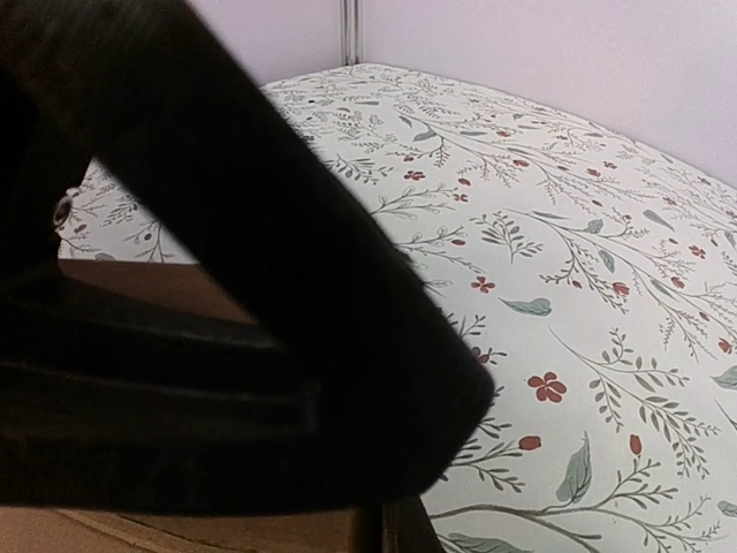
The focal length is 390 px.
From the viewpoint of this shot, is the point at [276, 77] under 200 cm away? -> yes
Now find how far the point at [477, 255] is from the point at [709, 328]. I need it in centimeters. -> about 15.6 cm
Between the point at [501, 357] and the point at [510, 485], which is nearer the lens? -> the point at [510, 485]
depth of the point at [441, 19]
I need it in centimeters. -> about 54.0 cm
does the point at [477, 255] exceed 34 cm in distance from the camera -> no
